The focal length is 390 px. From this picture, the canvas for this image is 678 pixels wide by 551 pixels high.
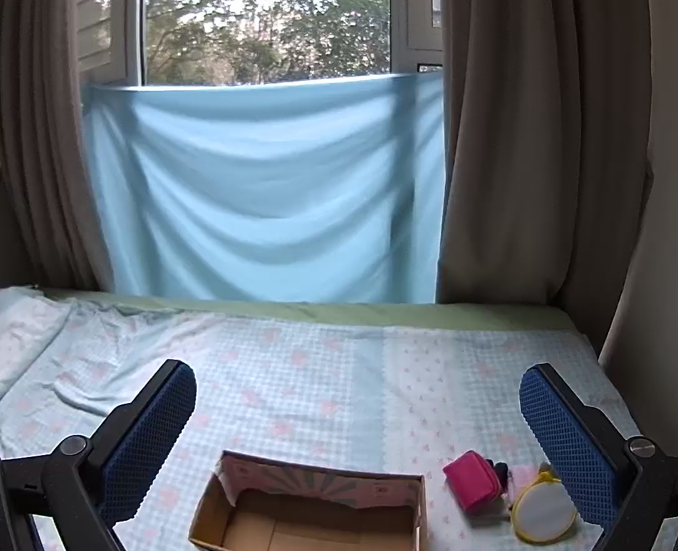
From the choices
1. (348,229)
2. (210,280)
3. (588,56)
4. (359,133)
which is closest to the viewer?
(588,56)

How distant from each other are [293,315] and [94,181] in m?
0.915

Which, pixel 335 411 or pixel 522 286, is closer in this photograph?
pixel 335 411

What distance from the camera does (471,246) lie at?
39.01 inches

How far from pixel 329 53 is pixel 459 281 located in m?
0.778

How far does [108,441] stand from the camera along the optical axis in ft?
0.254

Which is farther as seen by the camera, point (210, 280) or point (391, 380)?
point (210, 280)

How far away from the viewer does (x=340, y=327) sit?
989 mm

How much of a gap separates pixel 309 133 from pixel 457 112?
17.72 inches

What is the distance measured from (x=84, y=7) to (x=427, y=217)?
4.988 feet

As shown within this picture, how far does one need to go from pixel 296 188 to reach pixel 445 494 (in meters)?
0.946

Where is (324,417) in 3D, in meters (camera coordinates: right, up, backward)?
(-0.030, -0.284, -0.740)

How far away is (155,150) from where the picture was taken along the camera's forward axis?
3.811 feet

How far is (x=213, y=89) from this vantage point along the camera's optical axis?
41.91 inches

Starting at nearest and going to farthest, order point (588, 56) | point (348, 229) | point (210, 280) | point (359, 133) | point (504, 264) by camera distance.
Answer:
1. point (588, 56)
2. point (504, 264)
3. point (359, 133)
4. point (348, 229)
5. point (210, 280)

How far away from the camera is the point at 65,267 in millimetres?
1204

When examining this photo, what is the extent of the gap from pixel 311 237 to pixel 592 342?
96.9 centimetres

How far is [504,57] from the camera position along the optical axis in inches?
29.29

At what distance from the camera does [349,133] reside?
43.08 inches

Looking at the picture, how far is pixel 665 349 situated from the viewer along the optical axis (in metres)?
0.690

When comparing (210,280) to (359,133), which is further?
(210,280)

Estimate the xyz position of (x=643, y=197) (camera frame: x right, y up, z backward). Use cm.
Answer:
(80.9, 19.9, -77.9)

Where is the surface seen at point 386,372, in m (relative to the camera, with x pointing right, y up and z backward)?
(0.105, -0.218, -0.844)
